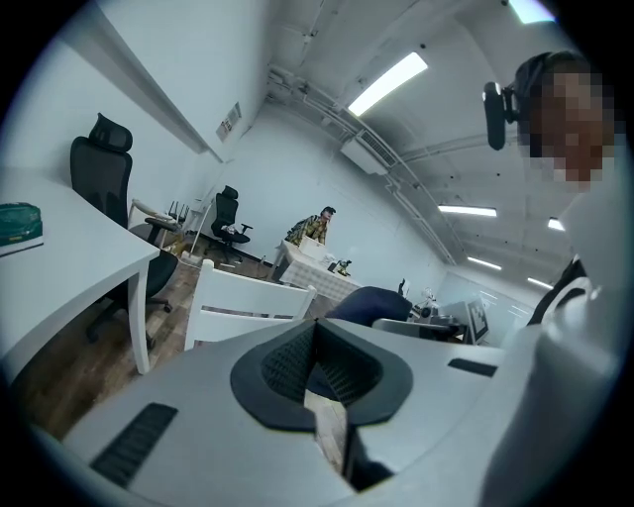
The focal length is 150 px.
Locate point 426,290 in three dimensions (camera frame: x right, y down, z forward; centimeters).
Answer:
(177.0, 66.7, 200.6)

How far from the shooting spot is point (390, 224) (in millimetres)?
3688

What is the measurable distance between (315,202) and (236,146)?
1877 mm

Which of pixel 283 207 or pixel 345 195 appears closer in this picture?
pixel 283 207

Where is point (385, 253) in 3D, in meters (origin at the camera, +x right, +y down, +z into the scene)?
(1.901, 0.116, 3.778)

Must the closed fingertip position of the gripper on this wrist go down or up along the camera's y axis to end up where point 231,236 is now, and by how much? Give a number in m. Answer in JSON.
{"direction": "up", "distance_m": 0.246}

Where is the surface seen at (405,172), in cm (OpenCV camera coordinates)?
(204.2, -170.7, 285.1)

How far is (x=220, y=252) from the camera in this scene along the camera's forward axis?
2.309 m

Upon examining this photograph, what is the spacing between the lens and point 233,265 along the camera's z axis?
2.133m

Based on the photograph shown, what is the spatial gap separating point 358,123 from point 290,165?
1.518 m

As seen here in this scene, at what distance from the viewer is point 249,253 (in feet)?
8.931

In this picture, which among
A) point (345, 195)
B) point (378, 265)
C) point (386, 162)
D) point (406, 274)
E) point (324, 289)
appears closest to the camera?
point (324, 289)

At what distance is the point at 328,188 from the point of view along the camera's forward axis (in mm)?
2987

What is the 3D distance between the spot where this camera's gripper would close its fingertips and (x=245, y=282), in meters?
0.311

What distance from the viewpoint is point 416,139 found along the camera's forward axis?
2.014m

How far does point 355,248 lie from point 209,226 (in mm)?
3076

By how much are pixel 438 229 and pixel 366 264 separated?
2755mm

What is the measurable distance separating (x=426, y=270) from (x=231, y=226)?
5.939 meters

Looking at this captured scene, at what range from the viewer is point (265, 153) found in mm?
2463

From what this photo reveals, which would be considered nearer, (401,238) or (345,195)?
(345,195)

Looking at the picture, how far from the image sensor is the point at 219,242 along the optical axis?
2.503m

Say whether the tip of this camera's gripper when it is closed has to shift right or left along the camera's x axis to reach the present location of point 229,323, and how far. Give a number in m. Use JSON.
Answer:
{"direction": "left", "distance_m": 0.244}

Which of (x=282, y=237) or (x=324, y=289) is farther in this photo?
(x=282, y=237)

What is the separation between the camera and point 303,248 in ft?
6.085

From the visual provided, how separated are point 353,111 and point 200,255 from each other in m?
2.921

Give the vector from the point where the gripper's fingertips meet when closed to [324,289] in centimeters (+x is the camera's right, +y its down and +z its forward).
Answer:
(8.9, 35.7, 135.2)

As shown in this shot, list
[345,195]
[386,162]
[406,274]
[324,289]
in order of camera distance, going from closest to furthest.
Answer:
[324,289], [386,162], [345,195], [406,274]
